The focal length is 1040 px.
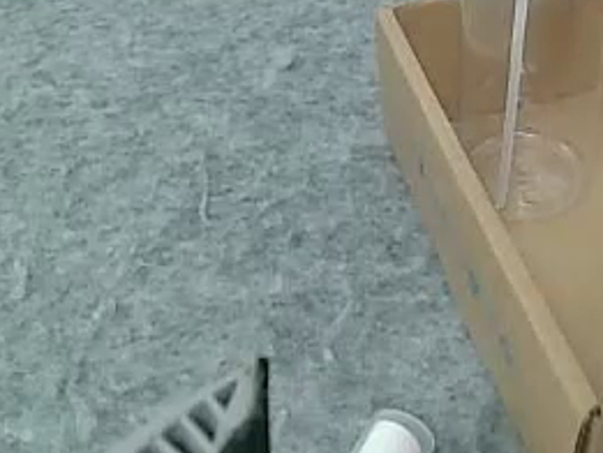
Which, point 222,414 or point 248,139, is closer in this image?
point 222,414

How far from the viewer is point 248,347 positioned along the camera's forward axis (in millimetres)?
312

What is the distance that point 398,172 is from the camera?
0.356 meters

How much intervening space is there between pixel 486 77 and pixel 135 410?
0.142m

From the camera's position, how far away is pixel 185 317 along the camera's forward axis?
32.3 cm

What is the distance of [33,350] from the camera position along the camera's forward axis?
323mm

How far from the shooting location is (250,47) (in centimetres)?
40.9

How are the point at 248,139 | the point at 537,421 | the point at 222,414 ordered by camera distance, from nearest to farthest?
the point at 222,414
the point at 537,421
the point at 248,139

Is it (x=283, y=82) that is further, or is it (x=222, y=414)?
(x=283, y=82)

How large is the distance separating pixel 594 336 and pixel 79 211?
0.577 ft

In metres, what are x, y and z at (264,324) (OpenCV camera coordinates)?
(-0.011, 0.030, 0.317)

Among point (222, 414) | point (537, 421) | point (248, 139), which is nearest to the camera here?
point (222, 414)

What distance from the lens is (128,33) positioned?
1.392 ft

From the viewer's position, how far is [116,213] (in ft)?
1.172

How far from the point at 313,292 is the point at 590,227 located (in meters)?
0.092

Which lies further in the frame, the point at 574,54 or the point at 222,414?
the point at 574,54

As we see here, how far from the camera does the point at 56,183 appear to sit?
1.216 ft

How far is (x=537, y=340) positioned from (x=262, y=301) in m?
0.102

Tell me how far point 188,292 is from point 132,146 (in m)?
0.073

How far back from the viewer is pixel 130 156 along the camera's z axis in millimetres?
375

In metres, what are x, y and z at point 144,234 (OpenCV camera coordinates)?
(-0.052, 0.003, 0.349)

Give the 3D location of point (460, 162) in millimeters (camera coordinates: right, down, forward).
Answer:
(44, -18, 288)

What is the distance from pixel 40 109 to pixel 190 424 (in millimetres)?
308
